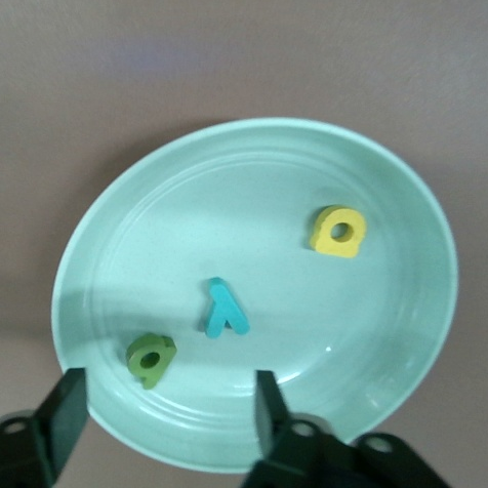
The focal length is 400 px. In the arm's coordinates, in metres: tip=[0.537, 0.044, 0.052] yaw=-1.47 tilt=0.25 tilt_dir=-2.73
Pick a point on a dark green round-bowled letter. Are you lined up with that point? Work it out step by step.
Dark green round-bowled letter: pixel (151, 360)
Spot straight below the gripper: (170, 320)
Error right in the picture ≈ -0.011 m
Error up in the picture ≈ -0.024 m
Picture right, in the arm's axes = (cos(yaw), sin(yaw)) = (cos(-1.47), sin(-1.47)) = (0.101, -0.995)
Picture up, in the arm's axes = (-sin(yaw), cos(yaw)) = (0.995, 0.101)
Move = error right · picture right + error up · picture up = -0.011 · (0.101, -0.995) + (-0.024) · (0.995, 0.101) = (-0.025, 0.009) m
Goal = tip + move = (0.537, 0.044) + (-0.025, 0.009) = (0.512, 0.053) m
Distance to move = √((-0.025)² + 0.009²) = 0.027 m
Lined up (within 0.02 m)? 0.027 ≥ 0.02, so no
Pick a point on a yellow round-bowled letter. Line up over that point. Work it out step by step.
Yellow round-bowled letter: pixel (338, 232)
Spot straight below the gripper: (170, 320)
Error right in the picture ≈ 0.087 m
Error up in the picture ≈ 0.047 m
Picture right, in the arm's axes = (cos(yaw), sin(yaw)) = (cos(-1.47), sin(-1.47)) = (0.101, -0.995)
Picture up, in the arm's axes = (-sin(yaw), cos(yaw)) = (0.995, 0.101)
Move = error right · picture right + error up · picture up = 0.087 · (0.101, -0.995) + 0.047 · (0.995, 0.101) = (0.056, -0.082) m
Goal = tip + move = (0.537, 0.044) + (0.056, -0.082) = (0.593, -0.038) m
Distance to move = √(0.056² + (-0.082)²) = 0.099 m
Lined up before the move (within 0.02 m)? 0.099 ≥ 0.02, so no
